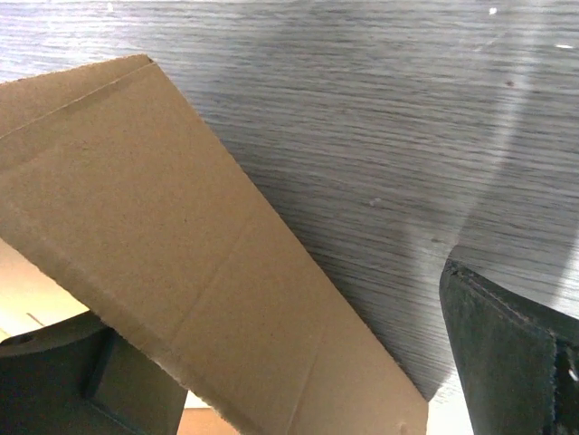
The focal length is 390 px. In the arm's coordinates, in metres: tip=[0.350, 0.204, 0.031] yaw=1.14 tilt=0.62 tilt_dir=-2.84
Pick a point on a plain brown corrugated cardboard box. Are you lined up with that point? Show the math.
Plain brown corrugated cardboard box: at (100, 181)
Spot straight below the gripper: (323, 269)
Error right in the picture ≈ -0.021 m
Error up in the picture ≈ 0.052 m
Picture right, in the arm's axes = (cos(yaw), sin(yaw)) = (cos(1.14), sin(1.14)) = (0.418, 0.909)
Picture up, in the arm's axes = (-sin(yaw), cos(yaw)) = (-0.909, 0.418)
Move = error right · picture right + error up · picture up = -0.021 · (0.418, 0.909) + 0.052 · (-0.909, 0.418) = (-0.056, 0.003) m
New position = tip + move = (0.350, 0.204) + (-0.056, 0.003) = (0.294, 0.207) m
Length of the move = √((-0.056)² + 0.003²) = 0.056 m
Lined up (within 0.02 m)? 0.056 ≥ 0.02, so no
